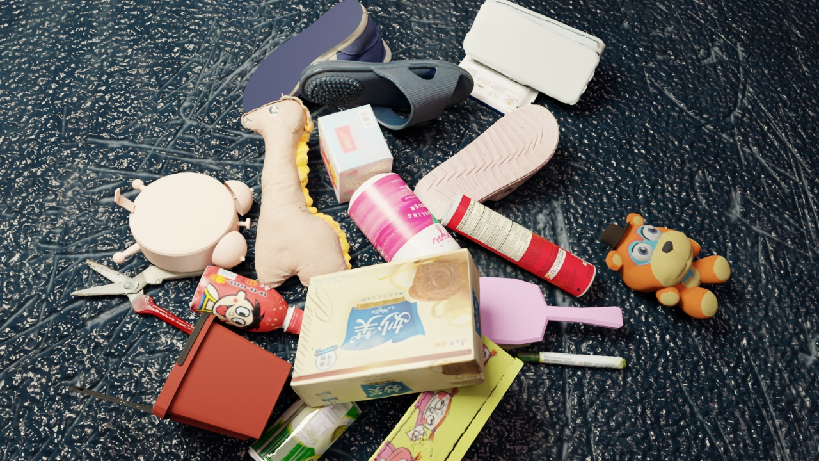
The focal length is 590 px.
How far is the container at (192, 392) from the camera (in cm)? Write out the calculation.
Opposite edges: (85, 392), (290, 365)
True span across the view ≈ 23.3 cm
Apparent span = sqrt((290 - 85)^2 + (392 - 365)^2) = 207 px
Depth = focal length * true span / apparent span = 590 * 23.3 / 207 = 66.4 cm
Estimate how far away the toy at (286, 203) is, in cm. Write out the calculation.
Opposite edges: (287, 96), (305, 286)
True span across the view ≈ 25.9 cm
Apparent span = sqrt((305 - 287)^2 + (286 - 96)^2) = 191 px
Depth = focal length * true span / apparent span = 590 * 25.9 / 191 = 80.0 cm
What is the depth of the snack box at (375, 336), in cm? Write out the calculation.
Opposite edges: (297, 345), (480, 319)
True span across the view ≈ 21.2 cm
Apparent span = sqrt((480 - 297)^2 + (345 - 319)^2) = 185 px
Depth = focal length * true span / apparent span = 590 * 21.2 / 185 = 67.6 cm
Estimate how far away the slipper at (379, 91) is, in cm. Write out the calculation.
Opposite edges: (299, 91), (472, 88)
True span across the view ≈ 25.2 cm
Apparent span = sqrt((472 - 299)^2 + (91 - 88)^2) = 173 px
Depth = focal length * true span / apparent span = 590 * 25.2 / 173 = 85.9 cm
